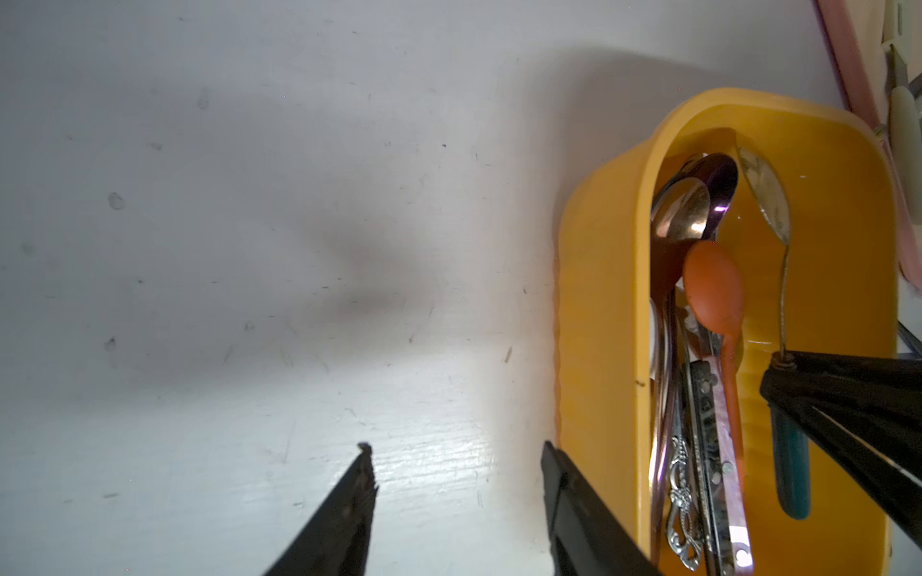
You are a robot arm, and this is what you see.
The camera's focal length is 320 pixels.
gripper to the orange spoon near (715, 293): go left or go right?
Answer: Right
Estimate how much forward motion is left before the fingertips come level with the orange spoon near (715, 293).
Answer: 3.0 inches
wrist camera vertical offset from the tool axis to the orange spoon near (715, 293)
Answer: Up by 0.5 inches
